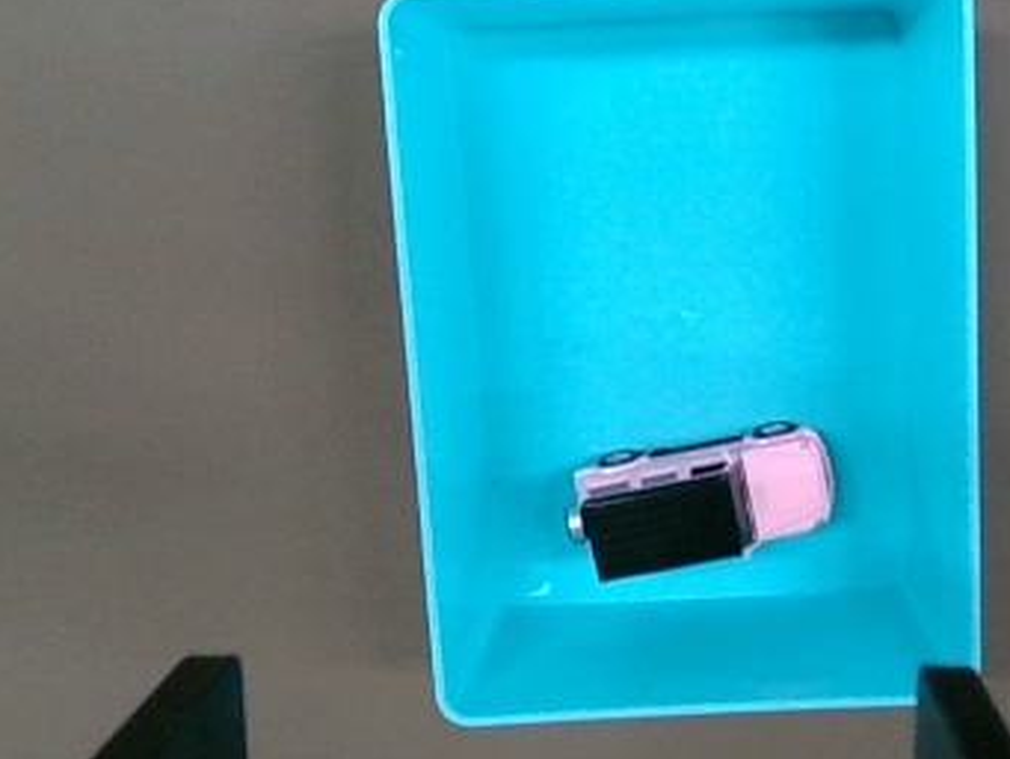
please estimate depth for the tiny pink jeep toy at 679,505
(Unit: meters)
0.540 meters
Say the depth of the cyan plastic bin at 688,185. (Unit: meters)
0.568 meters
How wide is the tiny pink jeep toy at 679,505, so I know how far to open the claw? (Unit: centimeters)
5.5 centimeters
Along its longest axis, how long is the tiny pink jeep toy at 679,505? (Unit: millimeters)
129 millimeters
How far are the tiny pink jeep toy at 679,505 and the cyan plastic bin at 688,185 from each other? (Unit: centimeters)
15.5 centimeters
